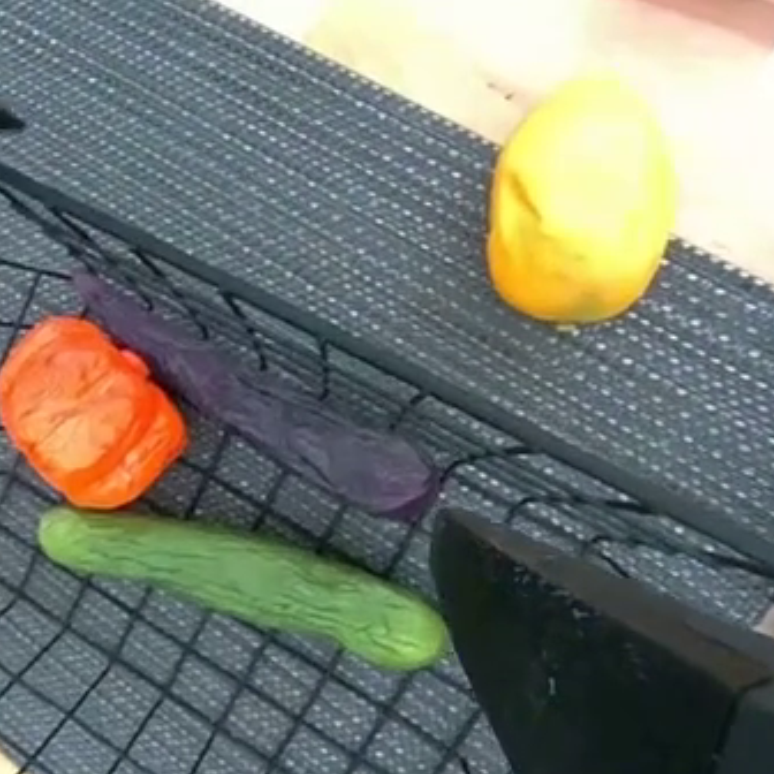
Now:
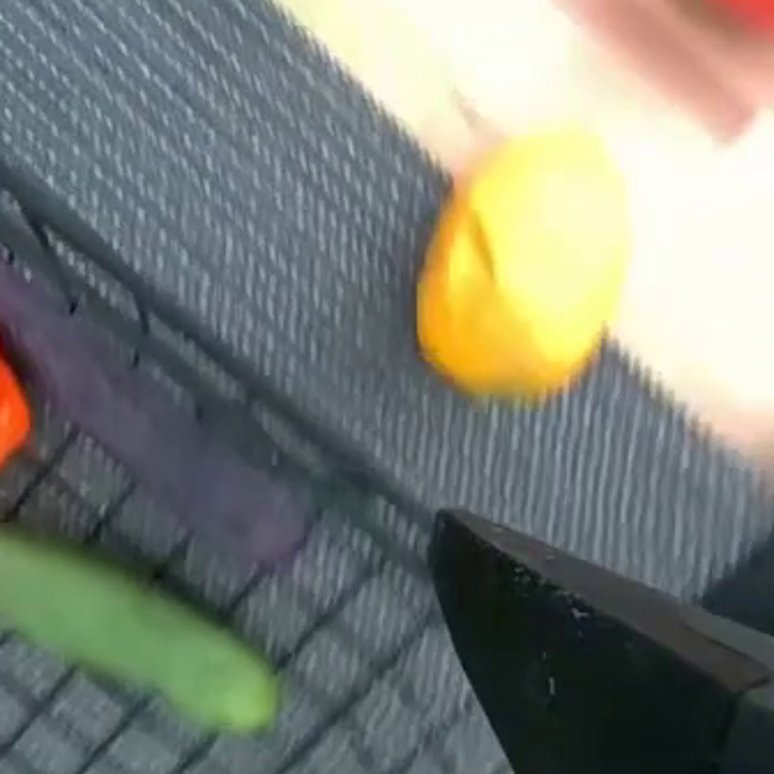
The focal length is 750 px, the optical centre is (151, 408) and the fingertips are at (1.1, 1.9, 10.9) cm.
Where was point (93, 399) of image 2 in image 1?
[230, 399]
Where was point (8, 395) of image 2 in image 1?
[161, 406]
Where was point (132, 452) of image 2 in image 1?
[270, 437]
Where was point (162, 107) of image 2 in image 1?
[245, 161]
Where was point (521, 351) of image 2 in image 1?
[583, 275]
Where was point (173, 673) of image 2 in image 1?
[348, 630]
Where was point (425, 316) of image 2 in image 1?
[494, 267]
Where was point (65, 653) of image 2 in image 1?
[256, 626]
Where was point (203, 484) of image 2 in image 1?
[332, 450]
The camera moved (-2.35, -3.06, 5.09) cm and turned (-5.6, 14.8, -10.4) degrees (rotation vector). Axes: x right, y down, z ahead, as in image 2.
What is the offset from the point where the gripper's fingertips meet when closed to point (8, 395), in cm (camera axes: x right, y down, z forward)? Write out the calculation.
Match in image 1: (161, 406)
Lens distortion: small
With the camera's turn undone = (161, 406) rotated by (5.6, -14.8, 10.4) degrees = (-29, 315)
Shift in y = 315 - 395 = -80 px
Pixels from centre = 315 - 408 = -93 px
Depth = (focal length · move down - pixels from centre · move ahead) / shift = (750 · (-3.06) - (-93) · 5.09) / (-80) = (-2295 - (-473.37)) / (-80) = -1821.63 / (-80) = 22.8 cm
Right of the camera = (x - centre x) · depth / focal length = (8 - 151) · 22.8 / 750 = -4.3 cm
Down from the camera = (y - centre y) · depth / focal length = (395 - 408) · 22.8 / 750 = -0.4 cm
From the fingertips = (right, down, depth) - fingertips = (-4.3, -0.4, 22.8) - (1.1, 1.9, 10.9) = (-5.4, -2.3, 11.9) cm
Between the fingers? no
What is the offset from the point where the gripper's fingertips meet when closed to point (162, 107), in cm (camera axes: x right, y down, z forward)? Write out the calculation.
Match in image 1: (245, 161)
Lens distortion: small
With the camera's turn undone = (245, 161) rotated by (5.6, -14.8, 10.4) degrees = (102, 83)
Shift in x = 102 - 162 = -60 px
Pixels from centre = 102 - 151 = -49 px
Depth = (focal length · move right - pixels from centre · move ahead) / shift = (750 · (-2.35) - (-49) · 5.09) / (-60) = (-1762.5 - (-249.41)) / (-60) = -1513.09 / (-60) = 25.2 cm
Right of the camera = (x - centre x) · depth / focal length = (162 - 151) · 25.2 / 750 = 0.4 cm
Down from the camera = (y - centre y) · depth / focal length = (107 - 408) · 25.2 / 750 = -10.1 cm
From the fingertips = (right, down, depth) - fingertips = (0.4, -10.1, 25.2) - (1.1, 1.9, 10.9) = (-0.7, -12.0, 14.3) cm
Between the fingers? no
